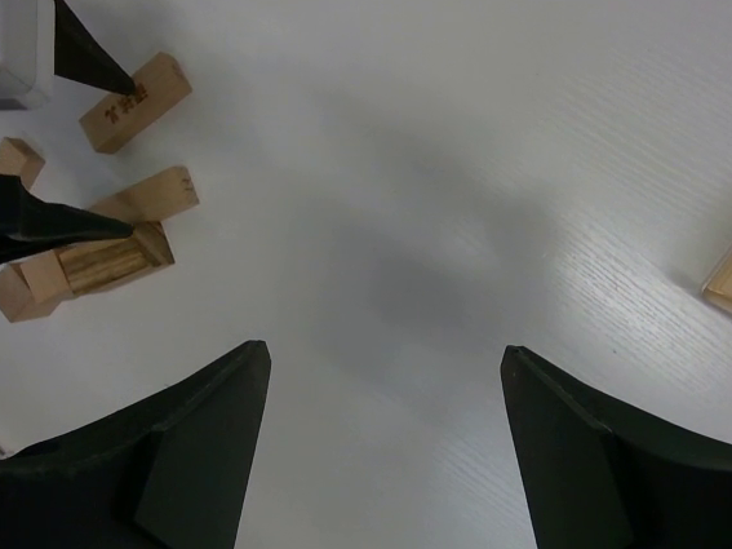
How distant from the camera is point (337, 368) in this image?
318 millimetres

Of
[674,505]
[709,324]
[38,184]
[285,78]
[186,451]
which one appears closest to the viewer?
[674,505]

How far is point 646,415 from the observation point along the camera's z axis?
0.092 meters

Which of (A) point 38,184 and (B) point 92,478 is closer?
(B) point 92,478

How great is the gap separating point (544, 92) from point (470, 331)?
0.451 feet

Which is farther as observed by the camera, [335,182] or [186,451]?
[335,182]

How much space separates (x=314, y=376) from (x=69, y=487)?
266 mm

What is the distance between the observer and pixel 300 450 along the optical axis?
1.086ft

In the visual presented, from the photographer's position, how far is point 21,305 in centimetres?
34.8

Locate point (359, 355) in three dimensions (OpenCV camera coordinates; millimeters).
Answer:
(-4, 50, 313)

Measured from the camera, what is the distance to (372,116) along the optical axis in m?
0.297

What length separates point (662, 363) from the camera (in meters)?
0.265

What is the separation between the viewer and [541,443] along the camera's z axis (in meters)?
0.111

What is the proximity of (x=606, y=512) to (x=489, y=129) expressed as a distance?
23.5 cm

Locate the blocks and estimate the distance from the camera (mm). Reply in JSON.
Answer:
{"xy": [137, 103], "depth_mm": 326}

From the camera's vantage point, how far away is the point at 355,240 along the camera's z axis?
0.307 metres

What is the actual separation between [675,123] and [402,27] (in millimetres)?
155

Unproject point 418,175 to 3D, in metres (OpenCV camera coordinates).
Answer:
(0.031, -0.057, 0.293)
